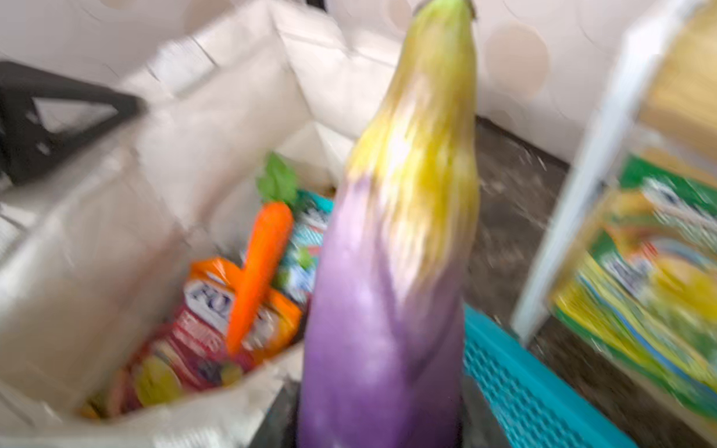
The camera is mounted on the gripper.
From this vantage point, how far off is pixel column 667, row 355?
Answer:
24.7 cm.
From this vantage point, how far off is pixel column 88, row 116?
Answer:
29.4 cm.
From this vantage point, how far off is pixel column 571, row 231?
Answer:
22.7 cm.
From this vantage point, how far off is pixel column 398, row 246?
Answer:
6.7 cm.
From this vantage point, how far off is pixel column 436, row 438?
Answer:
7.3 cm.
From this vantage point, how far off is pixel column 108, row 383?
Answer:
37.2 cm.
